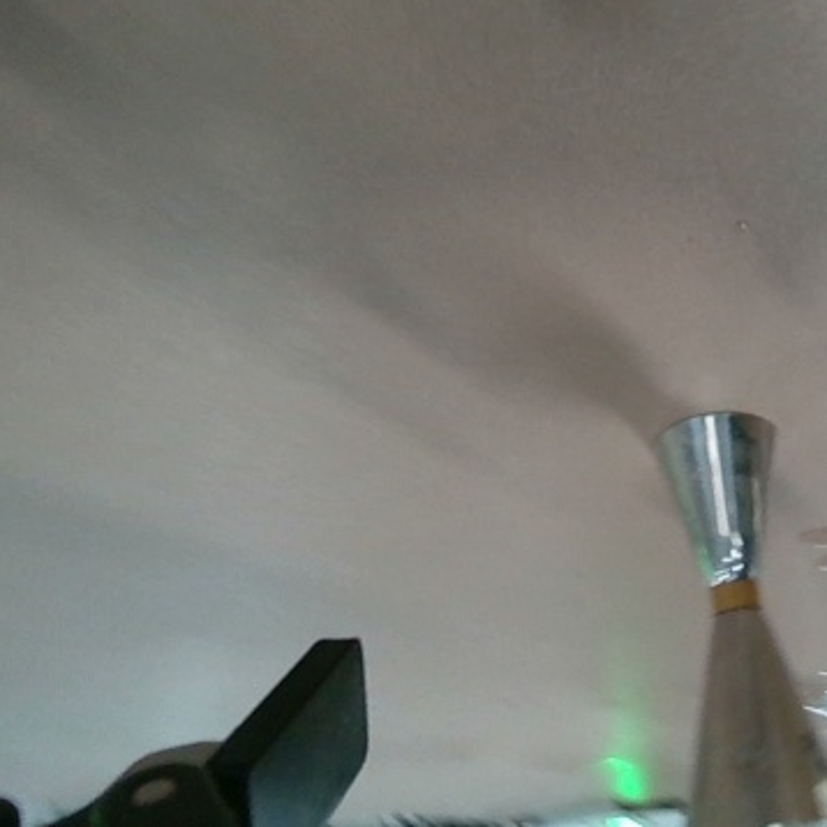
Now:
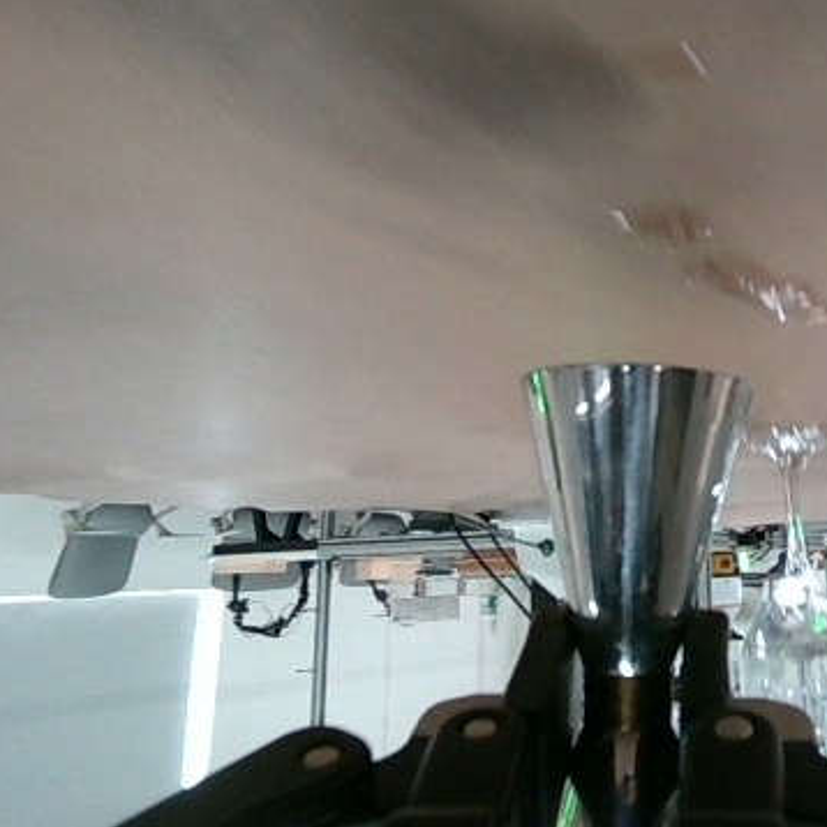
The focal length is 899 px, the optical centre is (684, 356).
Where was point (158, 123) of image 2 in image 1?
[601, 500]
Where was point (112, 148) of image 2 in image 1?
[567, 513]
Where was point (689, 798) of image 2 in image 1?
on the gripper
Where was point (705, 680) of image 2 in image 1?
on the gripper
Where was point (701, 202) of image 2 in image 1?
out of view
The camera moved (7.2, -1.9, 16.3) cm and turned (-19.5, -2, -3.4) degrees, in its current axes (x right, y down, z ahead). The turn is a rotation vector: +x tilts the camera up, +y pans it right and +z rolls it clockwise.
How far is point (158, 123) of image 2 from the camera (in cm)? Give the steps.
In image 1: (601, 500)
Lens distortion: small
With the camera's turn undone = (601, 500) rotated by (19.5, 2, 3.4) degrees = (633, 187)
Disparity in x = 633 - 158 = 475 px
Pixels from centre = 633 - 684 = -51 px
Depth = (focal length × move right - pixels from centre × move ahead) / disparity = (899 × 7.2 - (-51) × 16.3) / 475 = (6472.8 - (-831.3)) / 475 = 7304.1 / 475 = 15.4 cm
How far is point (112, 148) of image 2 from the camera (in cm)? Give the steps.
In image 1: (567, 513)
Lens distortion: small
With the camera's turn undone = (567, 513) rotated by (19.5, 2, 3.4) degrees = (599, 198)
Disparity in x = 599 - 112 = 487 px
Pixels from centre = 599 - 684 = -85 px
Depth = (focal length × move right - pixels from centre × move ahead) / disparity = (899 × 7.2 - (-85) × 16.3) / 487 = (6472.8 - (-1385.5)) / 487 = 7858.3 / 487 = 16.1 cm
